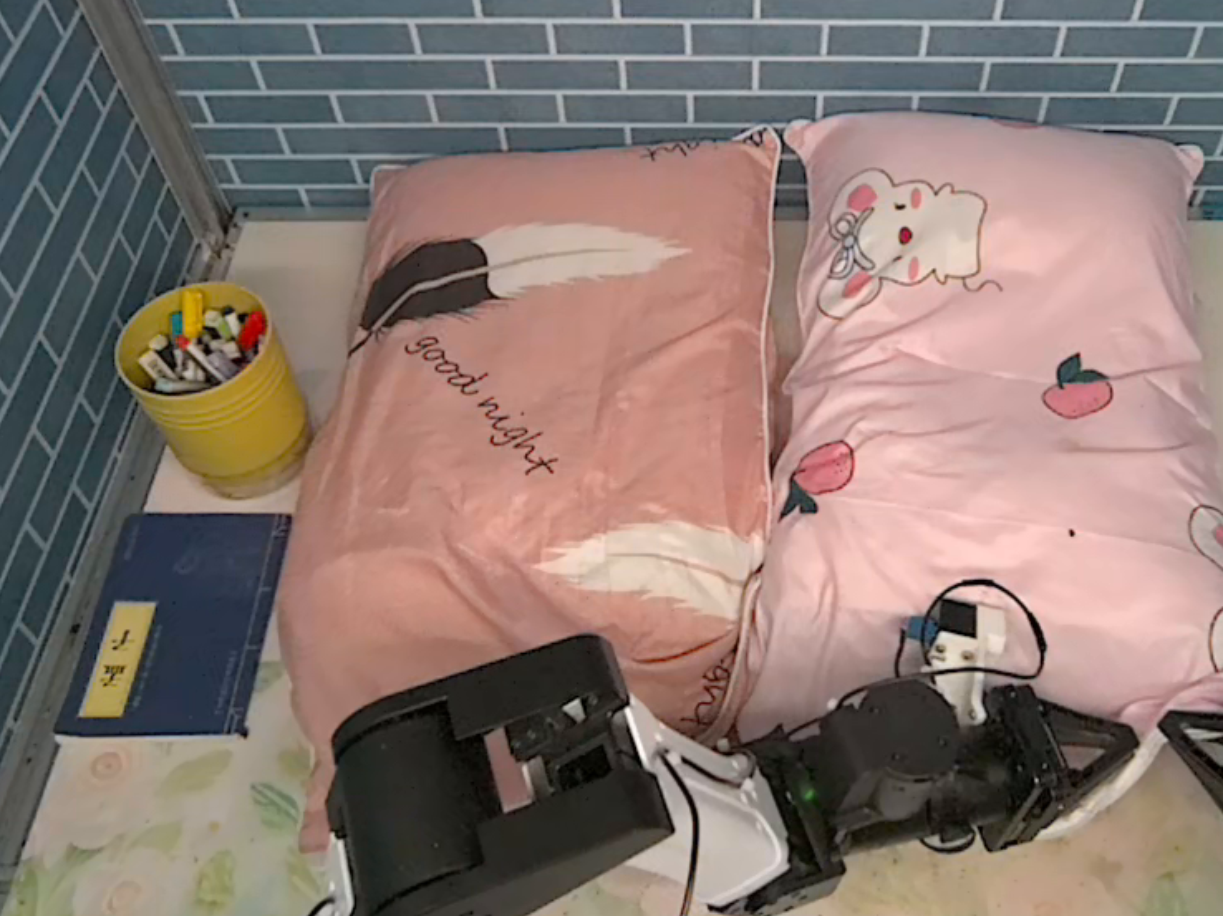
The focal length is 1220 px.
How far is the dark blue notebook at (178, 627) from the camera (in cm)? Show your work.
True size ≈ 13.4 cm
Edge pixels: (94, 609), (261, 645)
Apparent size = √((261 − 94)² + (645 − 609)²) = 171 px
Depth = focal length × true size / apparent size = 1220 × 13.4 / 171 = 95.6 cm
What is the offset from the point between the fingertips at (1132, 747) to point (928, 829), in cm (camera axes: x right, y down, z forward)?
-13.8, 3.0, -5.3
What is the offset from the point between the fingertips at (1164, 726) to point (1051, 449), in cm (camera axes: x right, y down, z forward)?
-3.4, -15.9, 14.7
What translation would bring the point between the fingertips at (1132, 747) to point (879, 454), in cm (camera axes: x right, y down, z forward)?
-14.9, -17.4, 12.0
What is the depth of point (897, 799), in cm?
66.4
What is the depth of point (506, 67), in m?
1.135
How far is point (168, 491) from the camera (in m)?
1.027
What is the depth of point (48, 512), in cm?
98.6
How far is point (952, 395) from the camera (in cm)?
96.5
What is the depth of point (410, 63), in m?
1.128
